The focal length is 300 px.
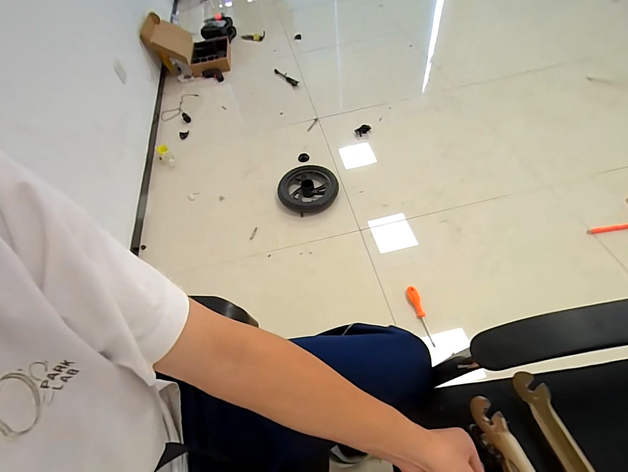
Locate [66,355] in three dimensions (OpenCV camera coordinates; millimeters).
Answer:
(-169, 81, 208)

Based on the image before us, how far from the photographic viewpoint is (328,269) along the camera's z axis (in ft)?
3.76

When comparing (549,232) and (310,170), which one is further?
(310,170)

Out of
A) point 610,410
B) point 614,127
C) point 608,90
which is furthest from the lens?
point 608,90

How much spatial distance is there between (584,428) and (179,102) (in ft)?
7.02

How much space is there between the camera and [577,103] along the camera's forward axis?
1.49 meters

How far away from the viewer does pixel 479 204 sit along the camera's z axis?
1240mm

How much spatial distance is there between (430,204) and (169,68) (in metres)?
1.89

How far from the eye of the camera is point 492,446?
0.39 meters

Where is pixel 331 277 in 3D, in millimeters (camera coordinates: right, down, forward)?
(64, 154, 1121)

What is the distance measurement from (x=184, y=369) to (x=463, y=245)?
115.7 centimetres

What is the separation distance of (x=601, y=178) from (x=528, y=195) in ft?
1.26

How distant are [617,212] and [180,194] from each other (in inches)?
72.23

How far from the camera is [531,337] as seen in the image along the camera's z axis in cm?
33.7

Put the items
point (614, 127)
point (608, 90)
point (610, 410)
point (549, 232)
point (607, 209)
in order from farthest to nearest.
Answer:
point (608, 90), point (614, 127), point (607, 209), point (549, 232), point (610, 410)

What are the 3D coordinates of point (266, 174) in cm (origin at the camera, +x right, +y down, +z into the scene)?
(-24.3, -31.1, 154.7)

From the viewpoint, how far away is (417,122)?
66.71 inches

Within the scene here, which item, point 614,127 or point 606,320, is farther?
point 614,127

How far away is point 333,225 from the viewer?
4.160 ft

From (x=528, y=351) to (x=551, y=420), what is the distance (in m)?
0.17

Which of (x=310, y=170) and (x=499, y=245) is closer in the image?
(x=499, y=245)

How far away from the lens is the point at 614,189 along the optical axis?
1.24 meters

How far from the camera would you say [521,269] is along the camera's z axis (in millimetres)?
1038
